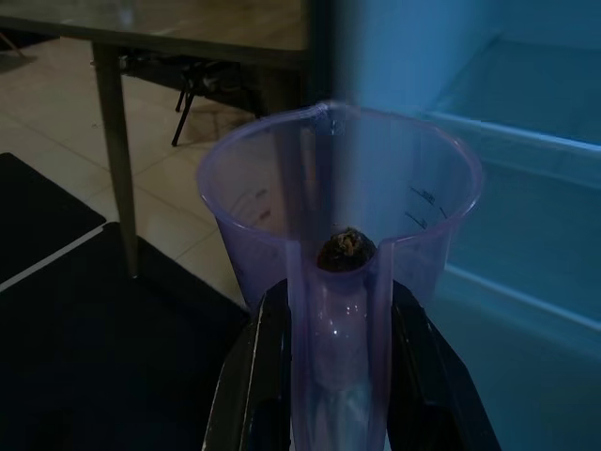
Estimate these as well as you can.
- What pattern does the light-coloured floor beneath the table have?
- The floor has a grid of tiles separated by thin lines.
- Need to know if point column 103, row 59 is further from the camera than point column 185, row 250.
- Nope
- Point column 223, row 410 further away than the purple jug at pixel column 338, row 236?
- Nope
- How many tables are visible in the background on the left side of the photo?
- There is one table visible.
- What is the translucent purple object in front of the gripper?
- It is a plastic measuring jug.
- From point column 377, row 270, how far is the purple jug at pixel column 338, row 236 in m? Use a full sentence.
- The segment joining point column 377, row 270 and the purple jug at pixel column 338, row 236 has a length of 0.023m.
